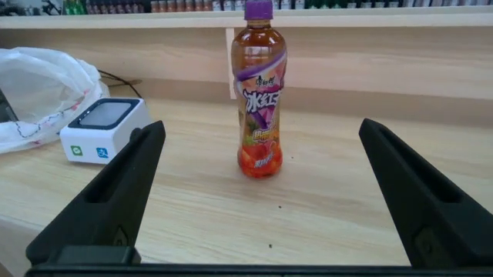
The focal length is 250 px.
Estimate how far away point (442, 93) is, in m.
0.509
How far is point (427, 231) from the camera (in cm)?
7.5
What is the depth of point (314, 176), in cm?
33.0
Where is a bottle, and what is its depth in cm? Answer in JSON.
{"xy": [259, 53], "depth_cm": 24.7}
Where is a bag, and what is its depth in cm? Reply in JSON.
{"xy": [51, 85], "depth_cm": 58.7}
